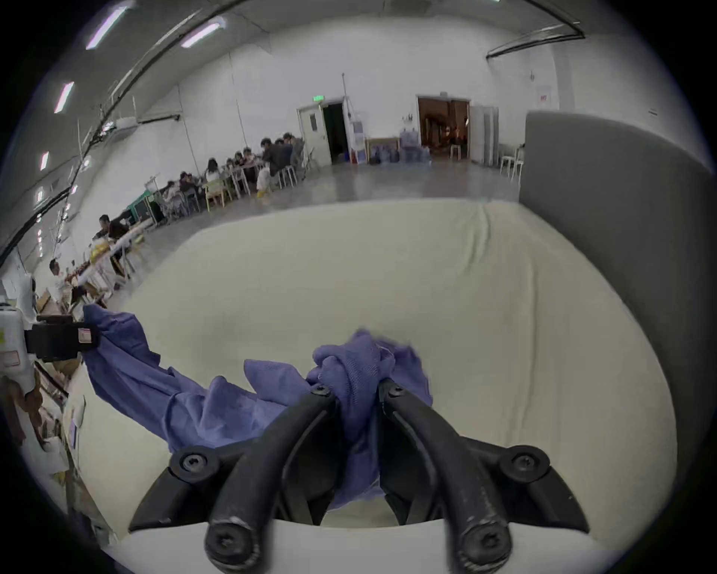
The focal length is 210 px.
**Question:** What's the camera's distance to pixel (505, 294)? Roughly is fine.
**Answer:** The camera is 40 cm from pixel (505, 294).

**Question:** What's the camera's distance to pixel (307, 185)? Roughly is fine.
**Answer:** The camera is 404 cm from pixel (307, 185).

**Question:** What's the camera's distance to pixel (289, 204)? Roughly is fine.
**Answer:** The camera is 305 cm from pixel (289, 204).

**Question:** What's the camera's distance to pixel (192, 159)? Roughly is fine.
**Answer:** The camera is 532 cm from pixel (192, 159).

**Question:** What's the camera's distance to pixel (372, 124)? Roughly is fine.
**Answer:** The camera is 493 cm from pixel (372, 124).

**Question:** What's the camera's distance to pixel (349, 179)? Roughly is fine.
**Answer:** The camera is 396 cm from pixel (349, 179).

